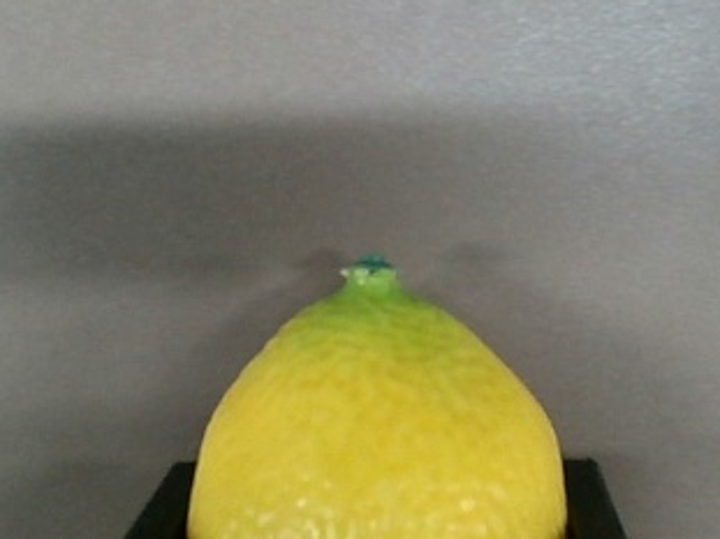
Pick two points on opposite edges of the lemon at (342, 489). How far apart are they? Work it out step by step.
Real span ≈ 5.3 cm
Endpoints: (193, 489), (561, 489)
Span in pixels = 561 - 193 = 368 px
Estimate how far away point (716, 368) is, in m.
0.165
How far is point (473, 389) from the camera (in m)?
0.132
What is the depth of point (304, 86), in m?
0.160
